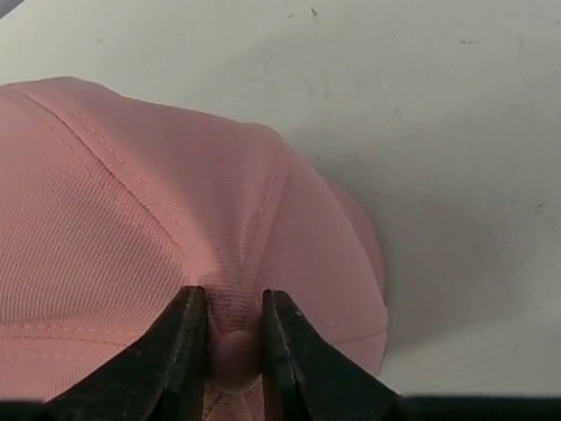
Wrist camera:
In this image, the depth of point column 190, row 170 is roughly 0.167 m.
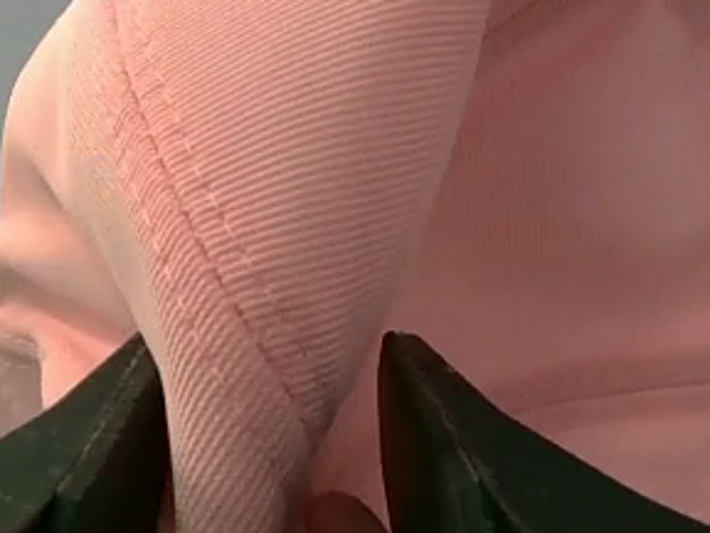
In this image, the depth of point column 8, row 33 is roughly 0.737 m.
